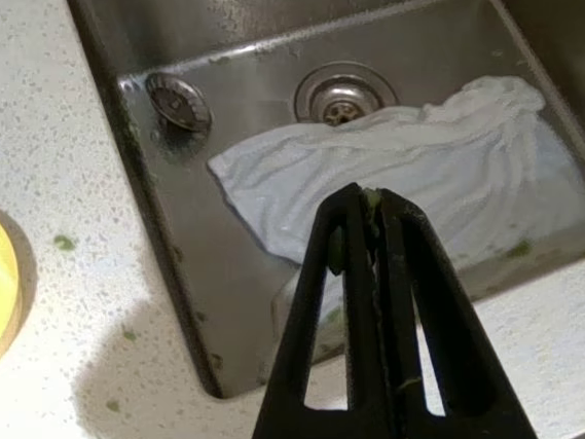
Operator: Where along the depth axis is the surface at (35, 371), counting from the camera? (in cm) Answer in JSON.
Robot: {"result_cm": 37.9}
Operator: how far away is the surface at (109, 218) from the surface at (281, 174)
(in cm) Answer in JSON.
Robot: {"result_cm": 22.6}
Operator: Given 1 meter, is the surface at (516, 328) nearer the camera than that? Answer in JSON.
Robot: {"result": true}
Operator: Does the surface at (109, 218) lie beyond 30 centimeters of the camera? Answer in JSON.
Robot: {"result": true}
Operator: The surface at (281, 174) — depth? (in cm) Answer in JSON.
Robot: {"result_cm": 61.3}
